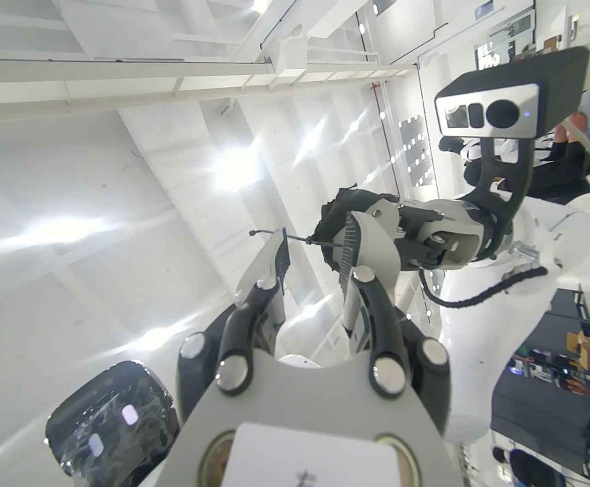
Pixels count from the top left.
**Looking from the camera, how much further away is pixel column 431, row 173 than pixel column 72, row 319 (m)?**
3.2 metres

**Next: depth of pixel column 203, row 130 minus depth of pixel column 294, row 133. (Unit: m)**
-0.8 metres

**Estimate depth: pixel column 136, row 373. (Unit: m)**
0.4 metres

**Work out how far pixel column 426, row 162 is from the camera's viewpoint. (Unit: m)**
6.4 metres

